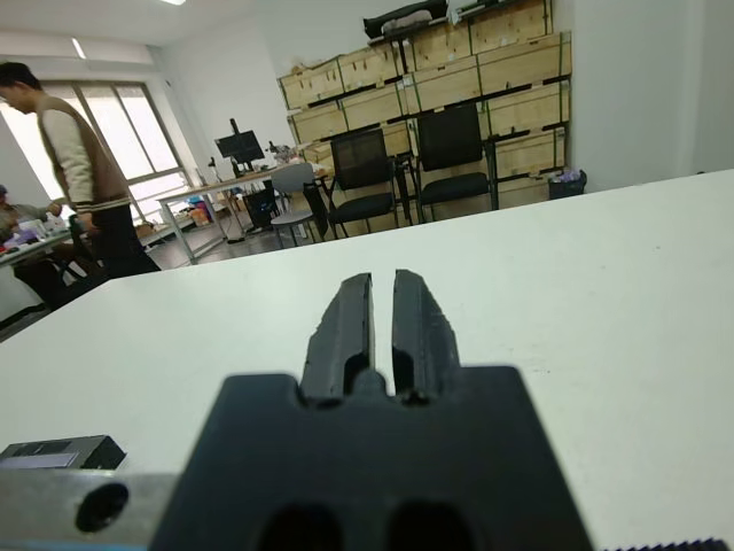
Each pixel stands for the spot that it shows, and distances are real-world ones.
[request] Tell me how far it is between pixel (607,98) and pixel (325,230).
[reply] 1.97 m
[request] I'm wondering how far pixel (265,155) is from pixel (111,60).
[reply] 2.01 m
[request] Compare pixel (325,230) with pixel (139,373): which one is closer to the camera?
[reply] pixel (139,373)
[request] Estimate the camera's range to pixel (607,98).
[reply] 2.04 m
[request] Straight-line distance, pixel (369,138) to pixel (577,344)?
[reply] 2.48 m
